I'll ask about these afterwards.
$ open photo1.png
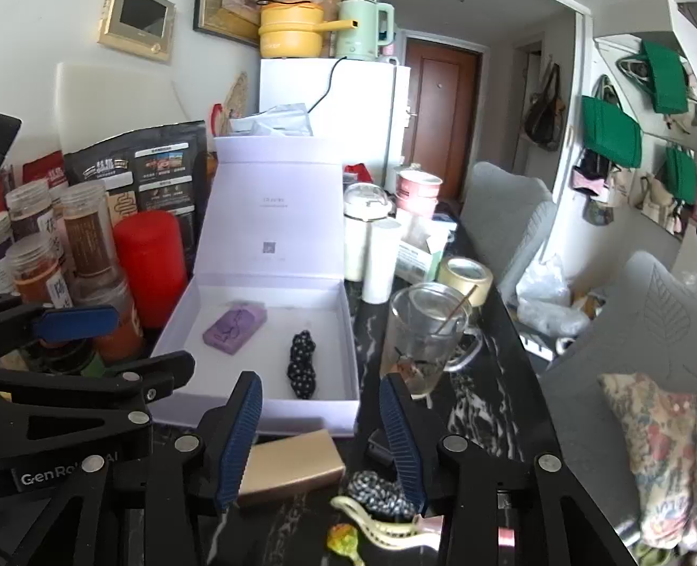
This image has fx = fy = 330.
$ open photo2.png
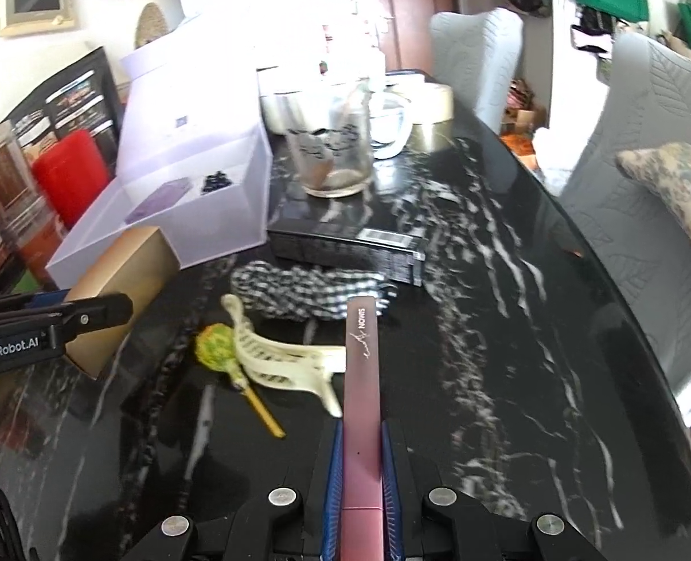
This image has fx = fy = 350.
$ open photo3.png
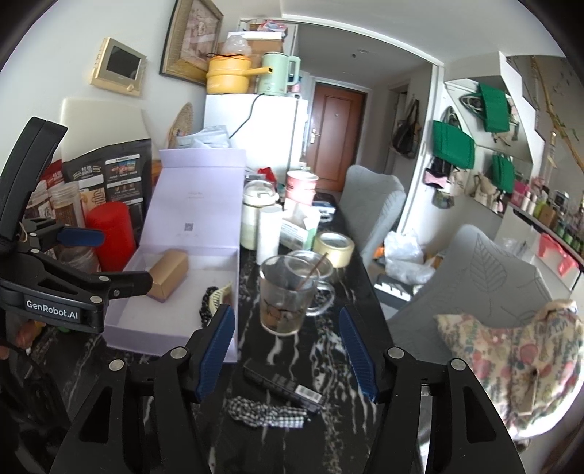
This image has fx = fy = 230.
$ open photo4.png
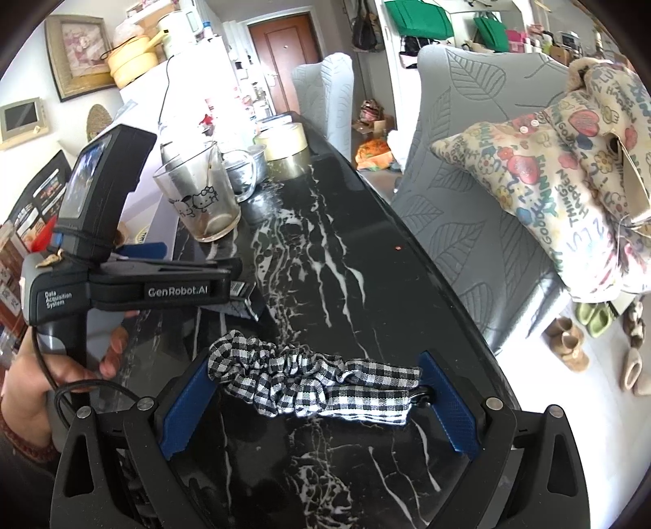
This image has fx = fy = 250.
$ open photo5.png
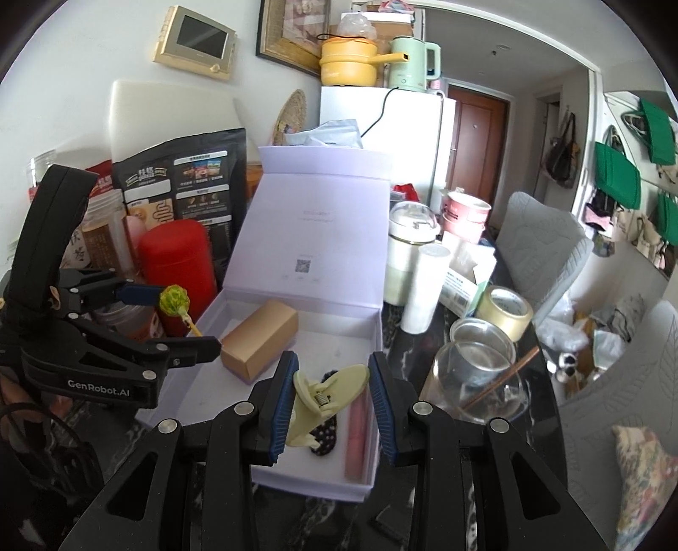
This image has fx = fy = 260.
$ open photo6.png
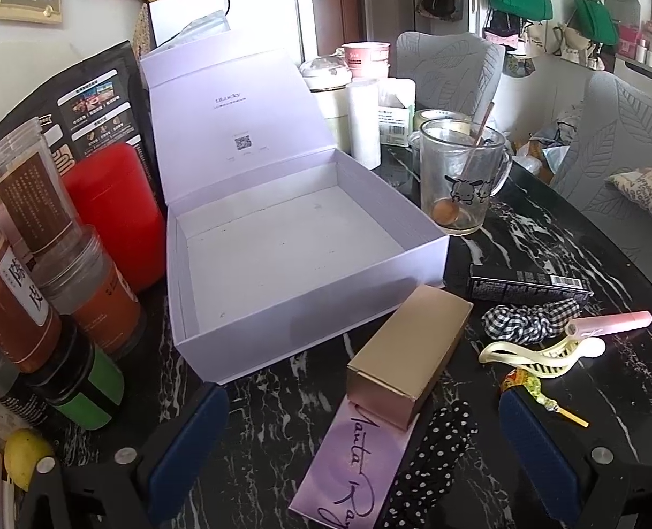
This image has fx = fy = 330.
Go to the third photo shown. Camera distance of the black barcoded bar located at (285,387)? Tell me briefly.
24.4 cm.
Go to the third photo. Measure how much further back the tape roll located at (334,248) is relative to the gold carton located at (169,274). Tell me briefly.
Just about 16.6 cm.
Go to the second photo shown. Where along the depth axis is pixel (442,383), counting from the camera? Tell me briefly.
Looks like 16.7 cm.
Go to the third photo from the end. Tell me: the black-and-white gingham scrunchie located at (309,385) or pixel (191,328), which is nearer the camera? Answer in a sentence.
It looks like the black-and-white gingham scrunchie located at (309,385) is nearer.
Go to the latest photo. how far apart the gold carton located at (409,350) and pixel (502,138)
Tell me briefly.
Close to 23.5 cm.
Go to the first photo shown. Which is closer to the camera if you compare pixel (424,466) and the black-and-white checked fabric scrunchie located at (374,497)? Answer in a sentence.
Pixel (424,466) is closer to the camera.
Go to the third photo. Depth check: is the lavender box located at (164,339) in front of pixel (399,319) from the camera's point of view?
Yes
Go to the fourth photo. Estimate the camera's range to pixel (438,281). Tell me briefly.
18.3 cm.
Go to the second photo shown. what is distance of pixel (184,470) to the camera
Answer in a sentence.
Pixel (184,470) sits about 15.0 cm away.
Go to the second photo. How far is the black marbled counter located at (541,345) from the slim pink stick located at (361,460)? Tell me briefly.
roughly 12.7 cm
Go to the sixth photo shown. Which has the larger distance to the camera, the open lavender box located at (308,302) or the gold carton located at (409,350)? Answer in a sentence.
The open lavender box, it's more distant.
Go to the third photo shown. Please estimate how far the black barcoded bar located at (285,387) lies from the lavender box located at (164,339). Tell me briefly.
approx 17.0 cm
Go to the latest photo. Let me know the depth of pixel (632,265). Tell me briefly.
26.5 cm, roughly.
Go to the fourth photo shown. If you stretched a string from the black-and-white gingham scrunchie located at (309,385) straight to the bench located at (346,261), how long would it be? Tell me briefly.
13.7 cm
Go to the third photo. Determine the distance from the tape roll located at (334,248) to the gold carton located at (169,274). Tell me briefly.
Best guess: 36.1 cm.
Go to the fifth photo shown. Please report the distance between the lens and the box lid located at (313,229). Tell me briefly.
Maybe 37.1 cm.
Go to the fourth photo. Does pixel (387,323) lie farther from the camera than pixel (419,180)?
No
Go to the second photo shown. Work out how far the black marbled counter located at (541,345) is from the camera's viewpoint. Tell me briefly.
Depth: 17.1 cm.
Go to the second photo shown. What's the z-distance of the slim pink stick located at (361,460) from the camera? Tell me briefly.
Looks like 10.2 cm.
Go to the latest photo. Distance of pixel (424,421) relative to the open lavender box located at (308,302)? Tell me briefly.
About 11.4 cm apart.
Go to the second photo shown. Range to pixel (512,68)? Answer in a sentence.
It's about 51.4 cm away.
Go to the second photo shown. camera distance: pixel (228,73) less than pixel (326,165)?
No
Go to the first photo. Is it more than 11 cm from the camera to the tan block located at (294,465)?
Yes
